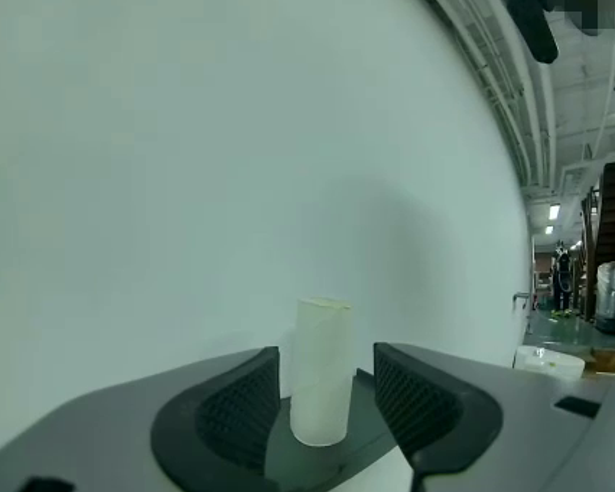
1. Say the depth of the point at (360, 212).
9.4 inches.
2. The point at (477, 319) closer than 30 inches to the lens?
Yep.
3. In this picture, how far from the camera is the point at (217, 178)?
6.1 inches.
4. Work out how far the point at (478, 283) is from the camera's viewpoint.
20.6 inches.
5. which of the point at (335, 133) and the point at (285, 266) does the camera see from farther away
The point at (335, 133).
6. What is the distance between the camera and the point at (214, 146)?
6.0 inches.
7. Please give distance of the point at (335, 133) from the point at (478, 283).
23.6 inches.
